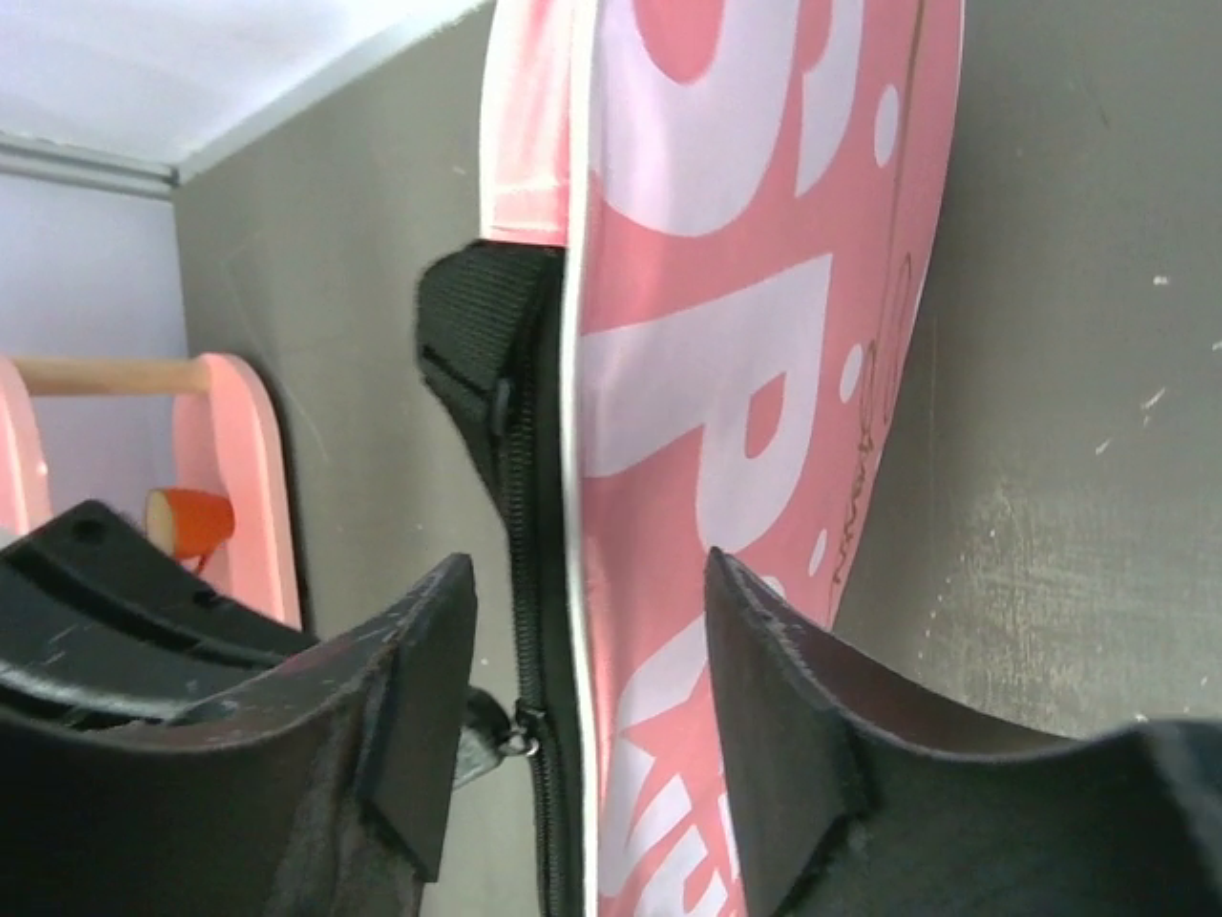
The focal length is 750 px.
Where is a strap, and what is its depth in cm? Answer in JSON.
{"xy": [485, 291], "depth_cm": 12.8}
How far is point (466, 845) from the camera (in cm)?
54.1
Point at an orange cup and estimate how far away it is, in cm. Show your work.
Location: (188, 524)
Edges: (149, 494), (222, 543)
Size in the image = sqrt((222 - 149)**2 + (543 - 494)**2) = 88 px
Physical size ~ 7.0 cm
Distance = focal length * physical size / size in the image = 750 * 7.0 / 88 = 59.7 cm
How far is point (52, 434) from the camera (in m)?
0.703
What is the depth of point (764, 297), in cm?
17.1
